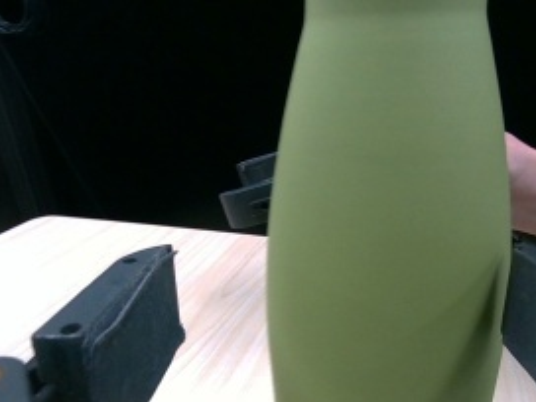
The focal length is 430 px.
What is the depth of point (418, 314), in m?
0.10
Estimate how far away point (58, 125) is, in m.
1.27
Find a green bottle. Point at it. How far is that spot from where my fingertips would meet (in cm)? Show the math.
Where the fingertips would meet: pixel (346, 260), depth ≈ 11.2 cm
Green bottle: pixel (389, 221), depth ≈ 9.4 cm
Forward = object depth − fingertip depth = 9.4 − 11.2 = -1.8 cm
Right of the fingertips ≈ 0.8 cm
Down from the fingertips ≈ -1.0 cm
Straight-line distance = √(forward² + right² + down²) = √((-1.8)² + 0.8² + (-1.0)²) = 2.2 cm
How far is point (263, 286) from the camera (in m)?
0.40
